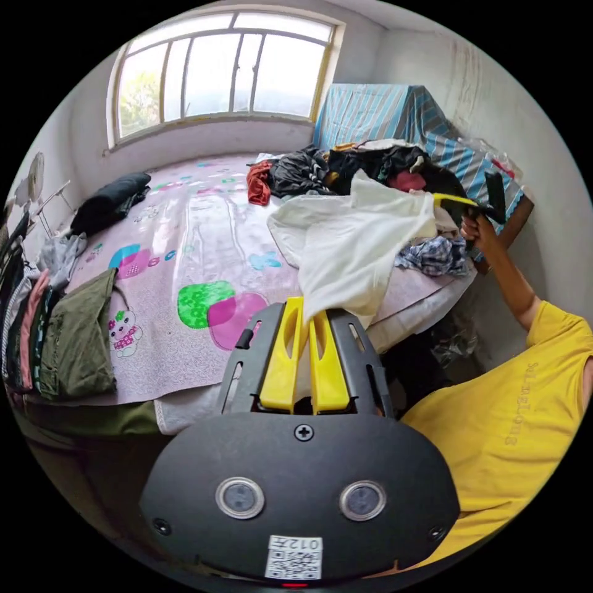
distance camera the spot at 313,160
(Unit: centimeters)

That's 104.3 centimeters.

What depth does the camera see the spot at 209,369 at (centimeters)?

The camera is 34.9 centimeters from the spot at 209,369.

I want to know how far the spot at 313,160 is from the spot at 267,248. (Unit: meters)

Roughly 0.976 meters in a straight line.

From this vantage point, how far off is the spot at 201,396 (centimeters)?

Its depth is about 31.4 centimeters.

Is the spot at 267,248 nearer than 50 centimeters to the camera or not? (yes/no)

no

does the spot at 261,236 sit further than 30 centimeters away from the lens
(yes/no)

yes

